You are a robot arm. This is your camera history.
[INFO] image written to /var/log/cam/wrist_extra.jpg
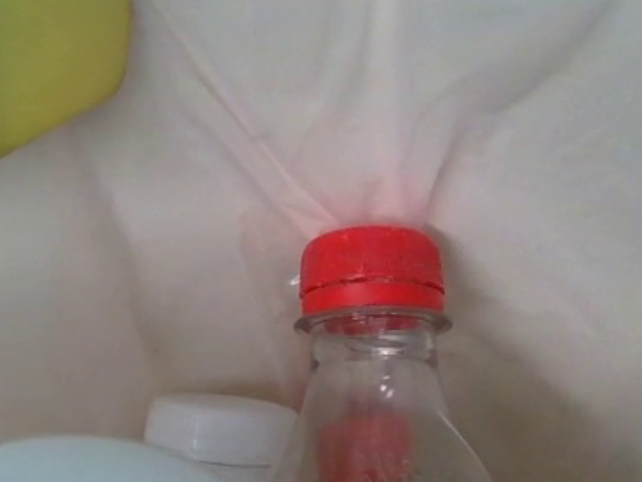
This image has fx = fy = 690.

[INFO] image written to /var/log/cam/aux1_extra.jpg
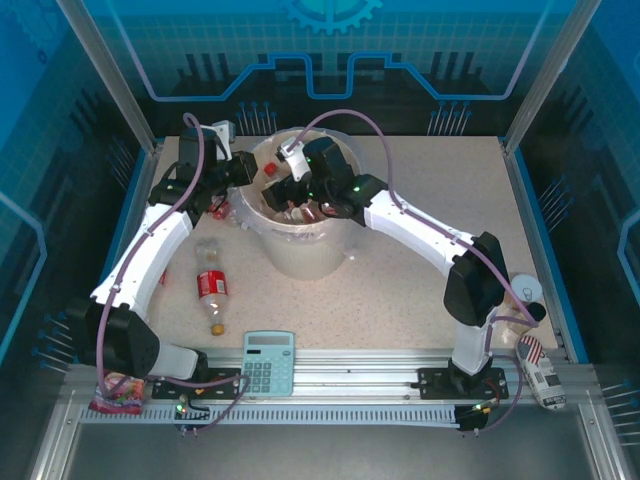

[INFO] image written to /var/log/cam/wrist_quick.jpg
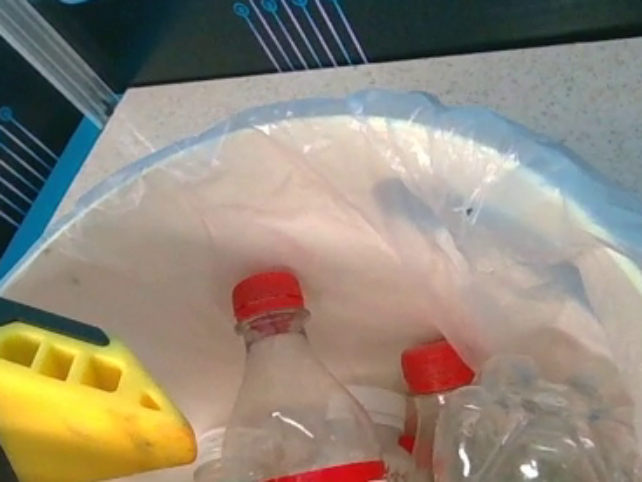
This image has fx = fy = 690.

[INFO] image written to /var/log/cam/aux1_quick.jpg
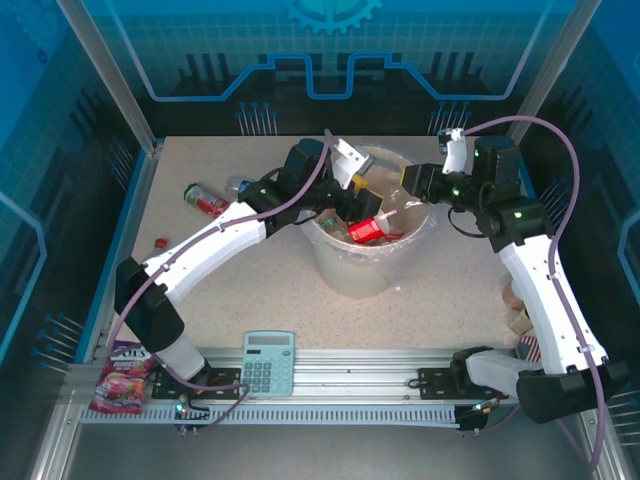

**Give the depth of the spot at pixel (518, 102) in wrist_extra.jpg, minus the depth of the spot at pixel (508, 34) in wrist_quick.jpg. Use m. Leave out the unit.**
-0.499

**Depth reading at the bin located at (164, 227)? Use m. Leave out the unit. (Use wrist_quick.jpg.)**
0.265

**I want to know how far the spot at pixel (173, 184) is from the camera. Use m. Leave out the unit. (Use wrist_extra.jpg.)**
0.133

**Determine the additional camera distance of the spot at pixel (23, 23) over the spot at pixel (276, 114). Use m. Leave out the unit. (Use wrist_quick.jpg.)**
0.609

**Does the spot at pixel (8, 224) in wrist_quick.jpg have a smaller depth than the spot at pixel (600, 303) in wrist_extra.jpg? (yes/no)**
no

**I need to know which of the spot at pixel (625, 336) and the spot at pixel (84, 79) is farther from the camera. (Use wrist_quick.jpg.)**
spot at pixel (84, 79)

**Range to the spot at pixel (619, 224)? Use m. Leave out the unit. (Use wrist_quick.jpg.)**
0.151

